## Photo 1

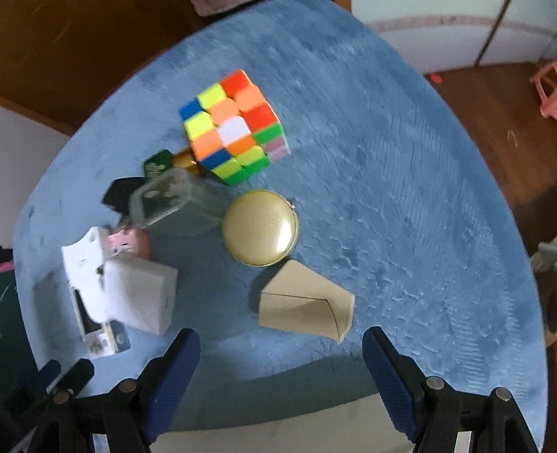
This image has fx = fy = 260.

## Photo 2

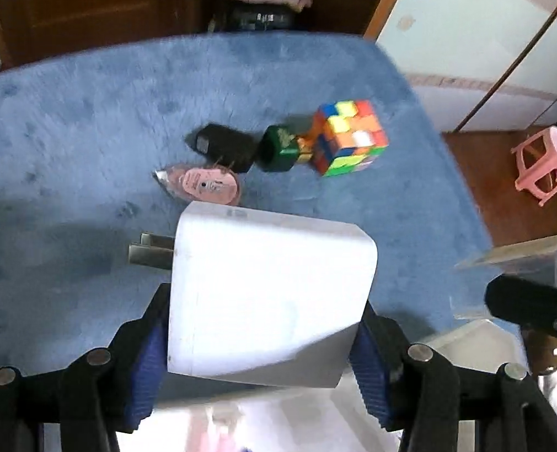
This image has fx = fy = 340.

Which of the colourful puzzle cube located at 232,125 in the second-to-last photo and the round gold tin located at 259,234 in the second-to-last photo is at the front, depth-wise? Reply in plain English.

The colourful puzzle cube, it seems.

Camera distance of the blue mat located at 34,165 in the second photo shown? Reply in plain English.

About 272 mm.

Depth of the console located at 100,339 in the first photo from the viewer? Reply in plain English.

Roughly 187 mm from the viewpoint.

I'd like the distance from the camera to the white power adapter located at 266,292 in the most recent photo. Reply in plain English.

105 mm or so.

